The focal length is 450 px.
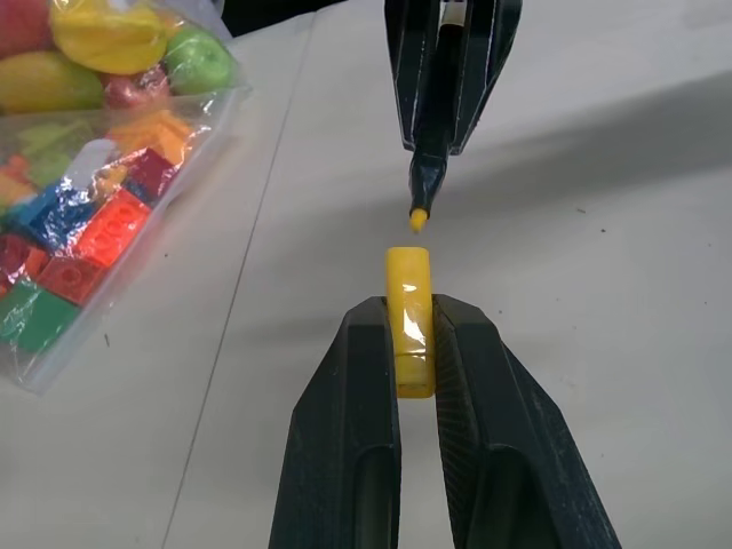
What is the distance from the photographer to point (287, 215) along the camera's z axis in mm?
327

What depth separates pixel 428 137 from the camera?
120 mm

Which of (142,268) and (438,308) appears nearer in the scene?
(438,308)

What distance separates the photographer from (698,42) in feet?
1.007

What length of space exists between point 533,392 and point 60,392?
0.314 metres

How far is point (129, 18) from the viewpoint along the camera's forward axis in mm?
402

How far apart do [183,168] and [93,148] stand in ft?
0.229

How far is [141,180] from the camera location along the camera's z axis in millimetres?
363

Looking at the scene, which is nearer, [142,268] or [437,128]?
[437,128]

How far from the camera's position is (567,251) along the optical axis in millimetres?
228

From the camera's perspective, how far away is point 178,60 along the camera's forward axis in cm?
43.9

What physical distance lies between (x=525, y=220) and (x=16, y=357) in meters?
0.340

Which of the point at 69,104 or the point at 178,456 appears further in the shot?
the point at 69,104

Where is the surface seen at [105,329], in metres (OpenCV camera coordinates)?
(-0.181, 0.038, 0.309)

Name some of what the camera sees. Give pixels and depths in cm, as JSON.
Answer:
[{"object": "cap", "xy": [411, 309], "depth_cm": 9.3}]

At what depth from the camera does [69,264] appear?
31.6 centimetres

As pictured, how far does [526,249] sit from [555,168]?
0.066 metres

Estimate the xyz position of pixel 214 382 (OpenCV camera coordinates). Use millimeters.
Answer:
(-85, 60, 250)
